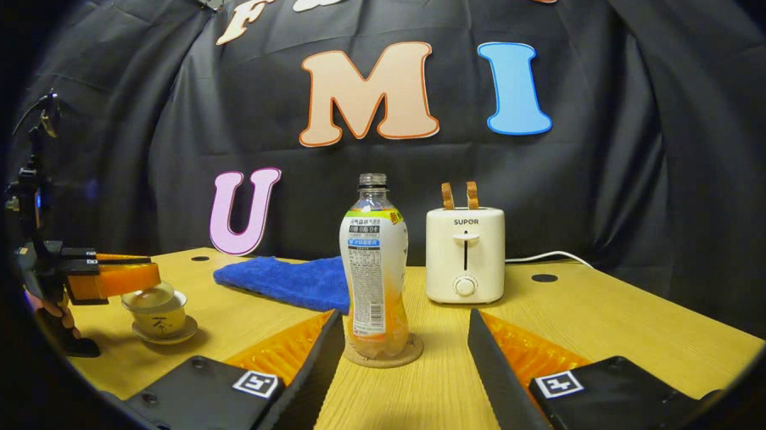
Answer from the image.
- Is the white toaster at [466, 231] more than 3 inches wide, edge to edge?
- Yes
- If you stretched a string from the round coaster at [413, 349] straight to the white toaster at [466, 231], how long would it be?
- Approximately 8.1 inches
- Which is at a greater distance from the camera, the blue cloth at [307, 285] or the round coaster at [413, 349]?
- The blue cloth
